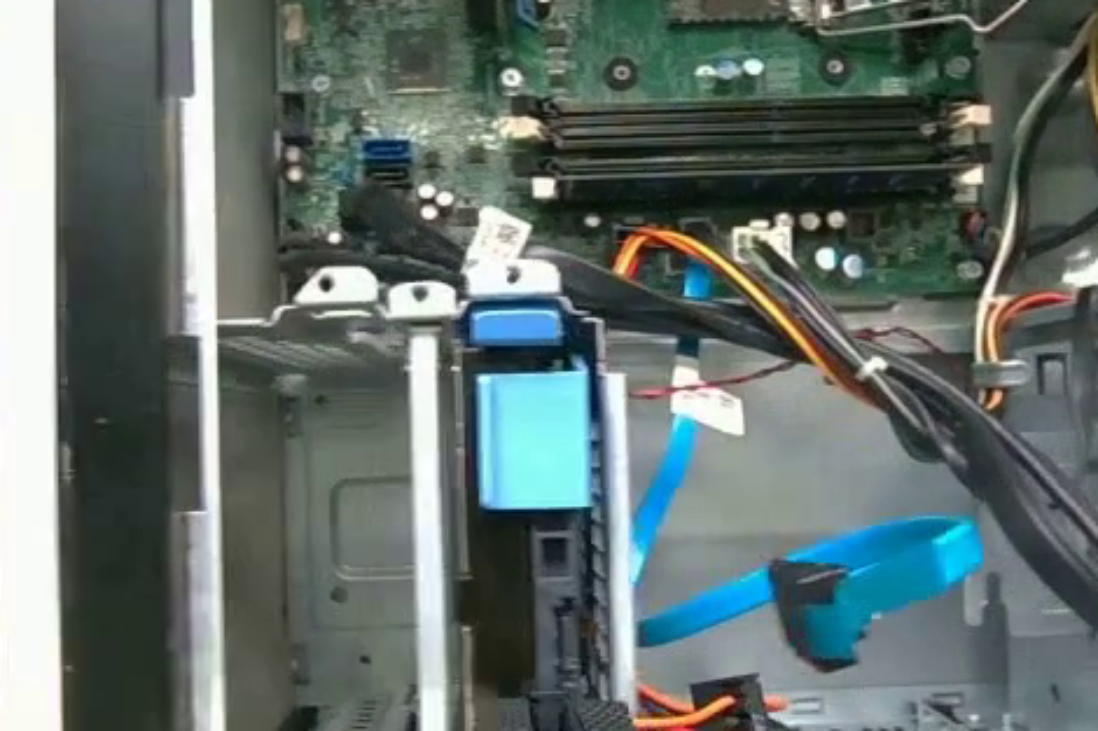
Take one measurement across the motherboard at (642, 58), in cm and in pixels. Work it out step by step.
True size ≈ 24.4 cm
Edge pixels: (281, 58), (977, 58)
Size in the image = 977 - 281 = 696 px
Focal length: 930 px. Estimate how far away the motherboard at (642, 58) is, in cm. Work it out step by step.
Distance from the camera = focal length × true size / size in the image = 930 × 24.4 / 696 = 32.6 cm
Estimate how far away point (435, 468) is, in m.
0.182
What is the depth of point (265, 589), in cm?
29.5
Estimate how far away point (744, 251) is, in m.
0.297
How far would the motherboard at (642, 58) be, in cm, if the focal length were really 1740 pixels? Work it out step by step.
Distance from the camera = focal length × true size / size in the image = 1740 × 24.4 / 696 = 61.0 cm
